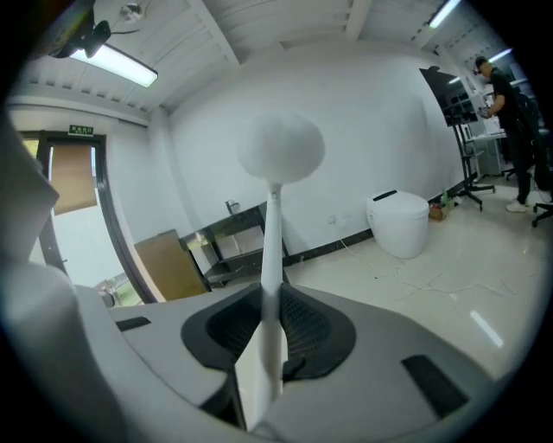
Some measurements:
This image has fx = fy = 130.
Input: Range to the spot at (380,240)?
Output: roughly 1.12 meters
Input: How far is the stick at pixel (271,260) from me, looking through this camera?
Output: roughly 0.11 meters
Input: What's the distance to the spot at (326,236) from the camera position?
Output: roughly 1.53 meters
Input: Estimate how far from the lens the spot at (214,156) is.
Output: roughly 1.52 meters
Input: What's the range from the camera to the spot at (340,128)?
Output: roughly 1.22 meters
